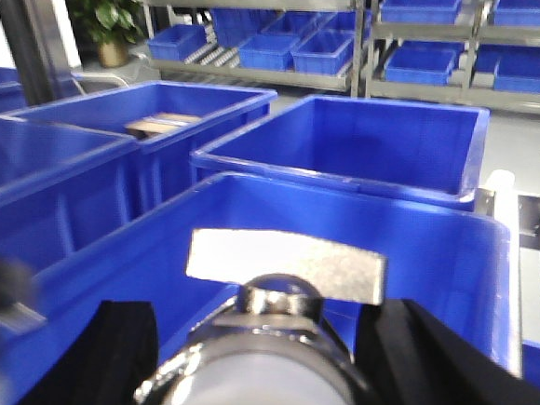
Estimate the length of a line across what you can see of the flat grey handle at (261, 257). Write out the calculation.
Real size ≈ 5.0 cm
Edge pixels: (190, 247), (384, 276)
Apparent size = √((384 - 190)² + (276 - 247)²) = 196 px
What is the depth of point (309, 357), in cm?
9.2
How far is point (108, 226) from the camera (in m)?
0.63
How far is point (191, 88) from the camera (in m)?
1.08
